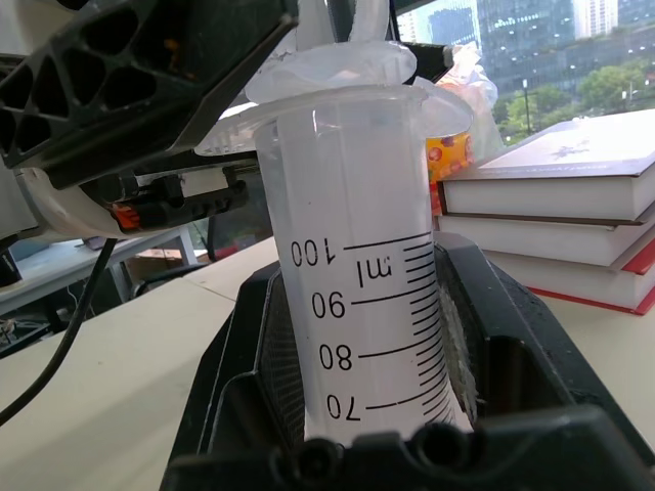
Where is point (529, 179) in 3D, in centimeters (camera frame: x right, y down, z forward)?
(15.7, -5.0, 30.3)

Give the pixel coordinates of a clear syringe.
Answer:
(358,266)

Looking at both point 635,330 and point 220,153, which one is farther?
point 635,330

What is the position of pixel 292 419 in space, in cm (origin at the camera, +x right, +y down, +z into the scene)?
(-0.5, 3.2, 7.3)

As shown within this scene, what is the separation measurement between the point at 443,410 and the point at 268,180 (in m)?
0.061

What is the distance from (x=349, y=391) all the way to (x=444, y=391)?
0.071ft

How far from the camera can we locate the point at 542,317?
0.064 m

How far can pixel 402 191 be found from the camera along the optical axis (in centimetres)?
7.6

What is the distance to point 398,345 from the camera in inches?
3.11

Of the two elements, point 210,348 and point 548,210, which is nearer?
point 210,348

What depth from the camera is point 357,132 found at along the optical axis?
7.4 cm

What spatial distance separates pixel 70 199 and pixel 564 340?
139 mm

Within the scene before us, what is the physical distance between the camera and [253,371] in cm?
6.2

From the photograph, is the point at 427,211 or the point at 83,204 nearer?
the point at 427,211

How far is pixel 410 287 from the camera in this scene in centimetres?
7.8

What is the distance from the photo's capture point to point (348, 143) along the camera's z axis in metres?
0.074

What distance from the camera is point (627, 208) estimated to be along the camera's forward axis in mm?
252
